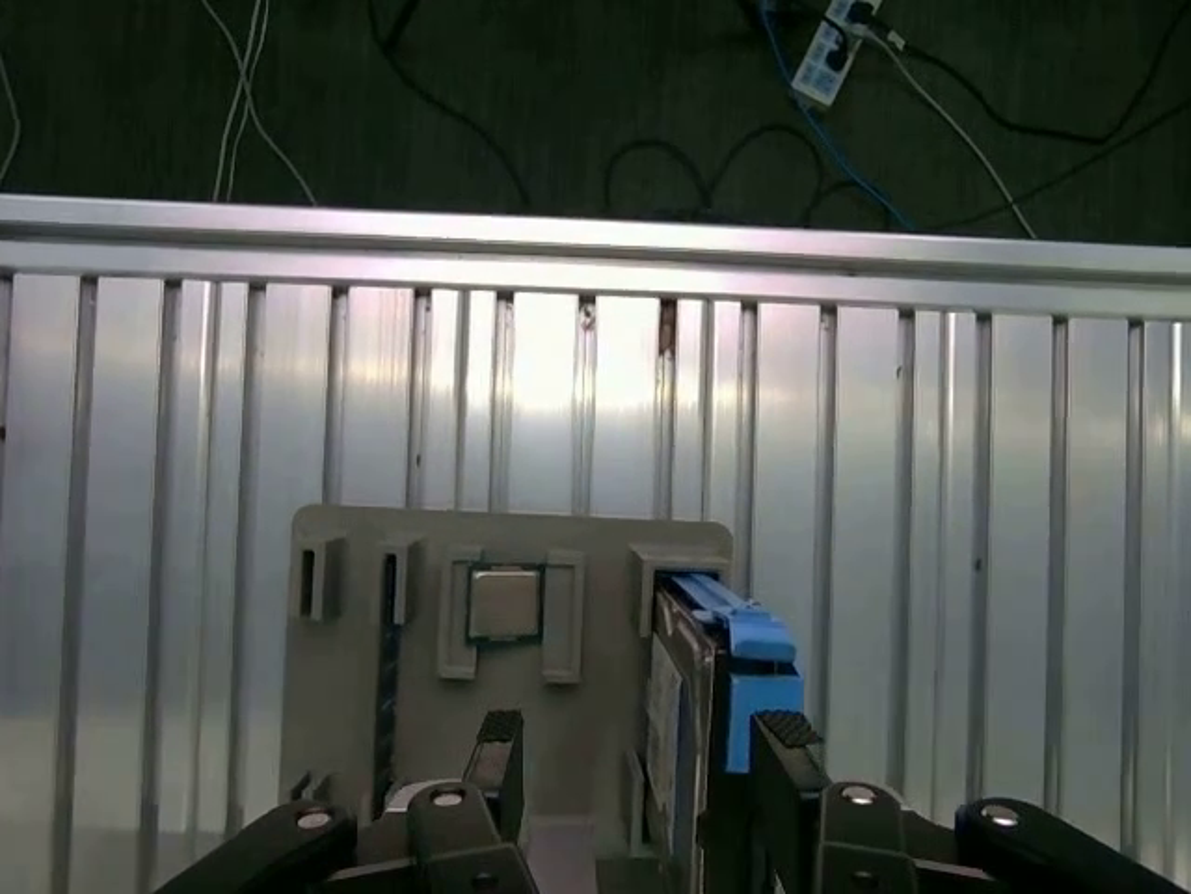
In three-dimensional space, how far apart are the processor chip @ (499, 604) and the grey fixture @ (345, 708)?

~0.088 metres

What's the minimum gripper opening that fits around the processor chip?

~0.031 metres

